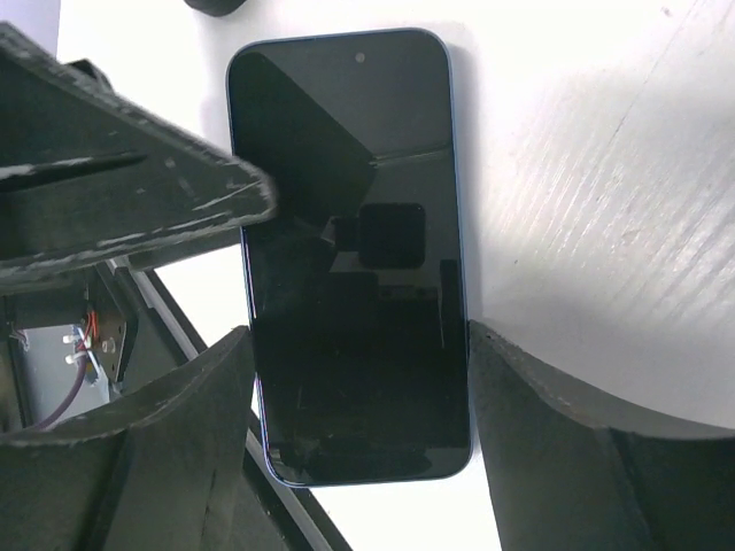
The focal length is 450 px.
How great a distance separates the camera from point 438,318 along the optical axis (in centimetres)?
13.9

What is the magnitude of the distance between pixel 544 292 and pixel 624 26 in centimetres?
7.4

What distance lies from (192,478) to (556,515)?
7.1 centimetres

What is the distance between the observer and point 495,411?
11.7 cm

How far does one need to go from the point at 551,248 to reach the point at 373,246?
5.3 cm

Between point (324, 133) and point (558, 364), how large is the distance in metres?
0.098

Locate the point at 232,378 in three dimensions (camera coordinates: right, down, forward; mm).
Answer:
(-36, 25, 117)

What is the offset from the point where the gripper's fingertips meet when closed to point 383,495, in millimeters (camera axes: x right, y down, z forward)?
(7, 70, 32)

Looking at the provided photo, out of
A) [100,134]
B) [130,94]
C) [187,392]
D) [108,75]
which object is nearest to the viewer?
[187,392]

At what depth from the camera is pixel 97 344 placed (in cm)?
39.6

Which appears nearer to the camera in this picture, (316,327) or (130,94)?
(316,327)

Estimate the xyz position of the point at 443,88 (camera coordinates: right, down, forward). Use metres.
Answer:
(0.022, -0.057, 0.132)

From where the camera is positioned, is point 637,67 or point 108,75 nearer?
point 637,67

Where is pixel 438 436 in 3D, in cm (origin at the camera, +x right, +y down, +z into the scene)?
(2.2, 5.0, 14.3)

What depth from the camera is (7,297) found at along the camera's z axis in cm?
35.4

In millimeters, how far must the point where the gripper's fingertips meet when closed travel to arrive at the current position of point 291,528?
144

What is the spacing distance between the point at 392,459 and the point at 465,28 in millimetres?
145

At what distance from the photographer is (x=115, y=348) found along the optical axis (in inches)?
14.41

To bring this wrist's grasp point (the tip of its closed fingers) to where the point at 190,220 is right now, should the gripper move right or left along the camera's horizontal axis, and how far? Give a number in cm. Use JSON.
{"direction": "left", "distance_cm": 4.6}

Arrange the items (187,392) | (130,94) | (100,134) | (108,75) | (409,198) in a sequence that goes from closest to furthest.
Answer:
1. (187,392)
2. (100,134)
3. (409,198)
4. (130,94)
5. (108,75)

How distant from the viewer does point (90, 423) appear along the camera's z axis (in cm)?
7.5

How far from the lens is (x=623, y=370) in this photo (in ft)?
0.393

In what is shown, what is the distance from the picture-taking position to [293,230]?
139 millimetres

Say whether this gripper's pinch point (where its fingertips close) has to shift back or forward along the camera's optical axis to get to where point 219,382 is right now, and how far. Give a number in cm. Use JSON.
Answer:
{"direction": "back", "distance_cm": 4.3}

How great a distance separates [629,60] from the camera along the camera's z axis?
116 millimetres

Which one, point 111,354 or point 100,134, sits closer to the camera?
point 100,134

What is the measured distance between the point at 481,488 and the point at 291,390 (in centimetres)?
7.2
